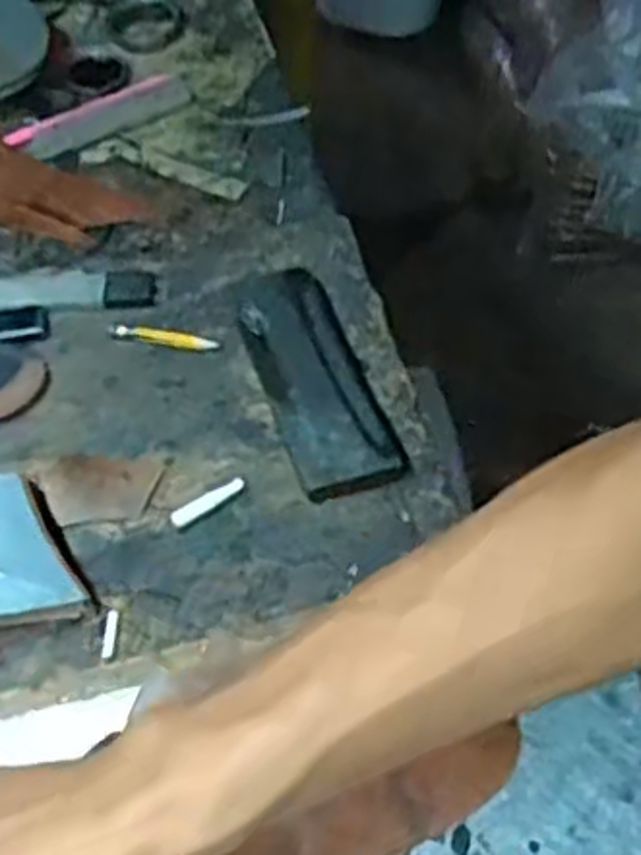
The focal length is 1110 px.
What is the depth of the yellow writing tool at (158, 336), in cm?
63.2
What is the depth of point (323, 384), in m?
0.600
